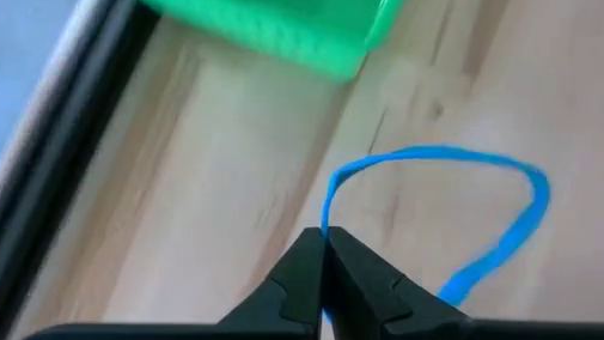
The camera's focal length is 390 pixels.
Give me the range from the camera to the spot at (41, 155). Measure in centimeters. As far as I can tell, the spot at (41, 155) is 15.0cm from the camera.
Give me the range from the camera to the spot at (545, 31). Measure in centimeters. As far as I can tell, the spot at (545, 31) is 15.3cm from the camera.
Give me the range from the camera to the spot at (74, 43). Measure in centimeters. As far as I can tell, the spot at (74, 43) is 16.0cm from the camera.
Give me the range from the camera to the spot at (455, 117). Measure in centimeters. As far as I can tell, the spot at (455, 117) is 15.1cm from the camera.
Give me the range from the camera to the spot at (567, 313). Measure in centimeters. As far as I can tell, the spot at (567, 313) is 13.3cm from the camera.
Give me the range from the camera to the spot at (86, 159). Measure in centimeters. As far as I can tell, the spot at (86, 159) is 16.5cm from the camera.
